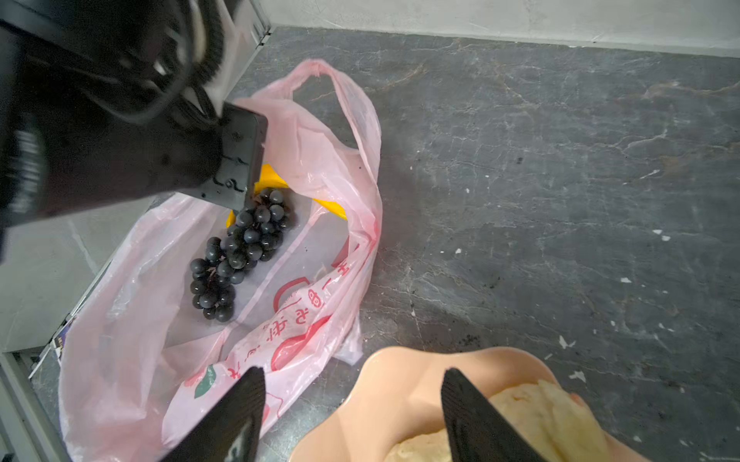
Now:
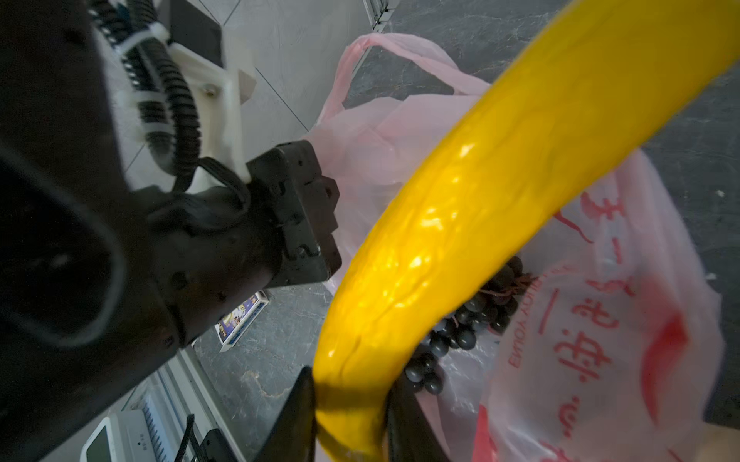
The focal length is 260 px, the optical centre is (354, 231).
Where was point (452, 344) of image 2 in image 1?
hidden
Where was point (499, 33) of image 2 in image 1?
[348, 63]
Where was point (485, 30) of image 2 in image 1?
[338, 60]
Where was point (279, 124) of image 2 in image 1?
hidden
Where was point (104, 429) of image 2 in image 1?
out of view
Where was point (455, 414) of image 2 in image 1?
hidden
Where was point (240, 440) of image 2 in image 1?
out of view
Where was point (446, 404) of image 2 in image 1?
hidden
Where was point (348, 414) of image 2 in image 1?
out of view
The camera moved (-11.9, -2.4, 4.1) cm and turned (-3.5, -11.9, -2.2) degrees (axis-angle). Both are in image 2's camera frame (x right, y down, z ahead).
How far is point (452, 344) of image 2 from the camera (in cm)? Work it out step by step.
Match in image 1: hidden, so can't triangulate
Estimated depth ≈ 25.8 cm
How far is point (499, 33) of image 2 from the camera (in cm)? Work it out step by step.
Match in image 1: (348, 63)
Lens distortion: small, but non-square pixels can throw off triangulation
Estimated depth ≈ 37.0 cm
